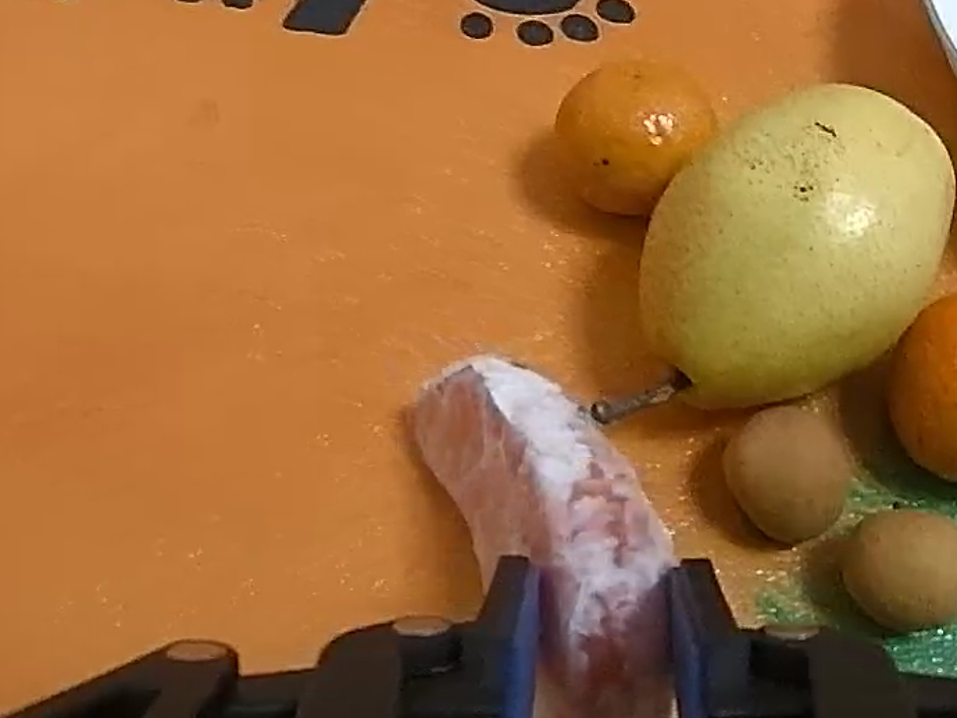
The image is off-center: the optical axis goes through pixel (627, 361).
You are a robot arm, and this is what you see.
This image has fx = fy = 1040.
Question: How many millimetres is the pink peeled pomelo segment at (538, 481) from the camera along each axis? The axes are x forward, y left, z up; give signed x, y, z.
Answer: (168, 11, -23)

